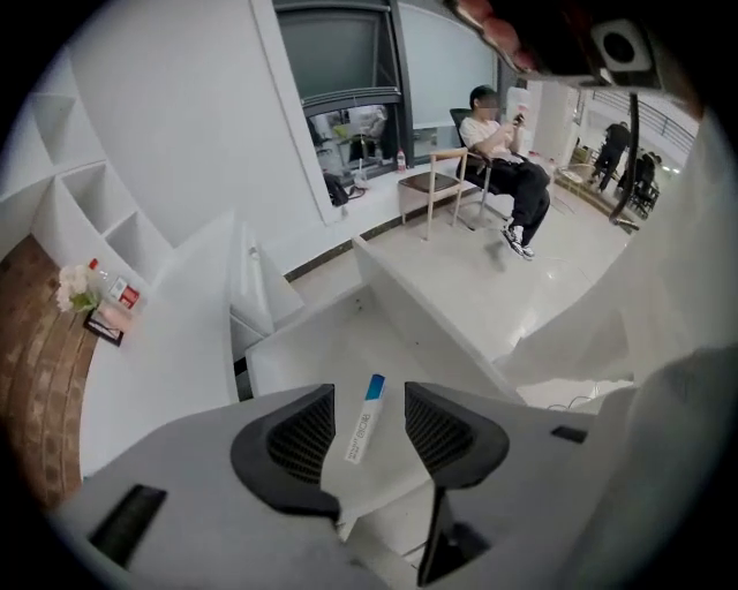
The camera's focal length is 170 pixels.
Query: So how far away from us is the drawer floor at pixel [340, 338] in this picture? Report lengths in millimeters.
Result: 385 millimeters
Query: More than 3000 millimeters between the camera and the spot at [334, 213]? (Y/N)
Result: N
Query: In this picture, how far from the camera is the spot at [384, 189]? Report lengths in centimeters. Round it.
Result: 126 centimeters
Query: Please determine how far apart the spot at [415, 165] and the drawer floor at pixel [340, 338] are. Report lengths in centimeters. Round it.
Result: 187 centimeters
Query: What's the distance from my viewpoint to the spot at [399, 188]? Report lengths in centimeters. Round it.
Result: 130 centimeters
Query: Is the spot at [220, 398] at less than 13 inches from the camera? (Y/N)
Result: Y
